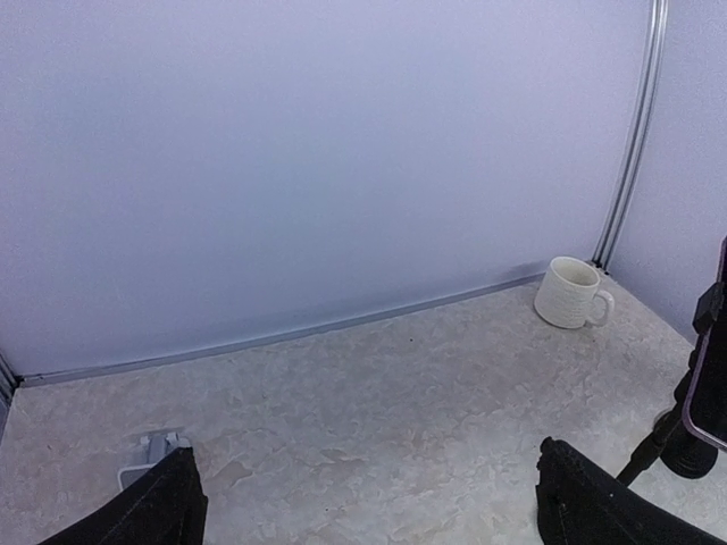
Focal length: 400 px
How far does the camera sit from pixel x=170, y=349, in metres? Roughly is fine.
~0.55 m

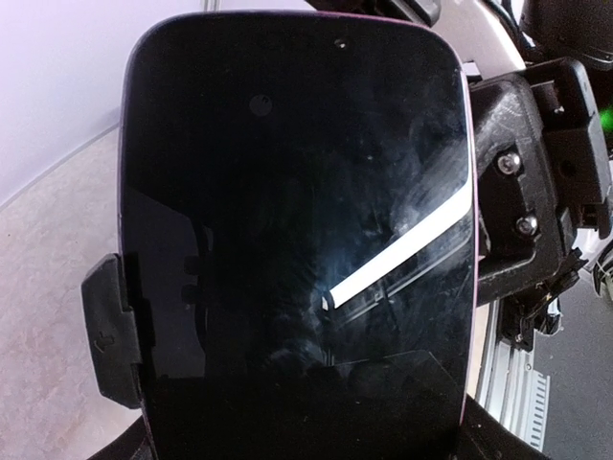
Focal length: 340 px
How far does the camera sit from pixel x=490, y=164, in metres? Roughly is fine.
~0.09 m

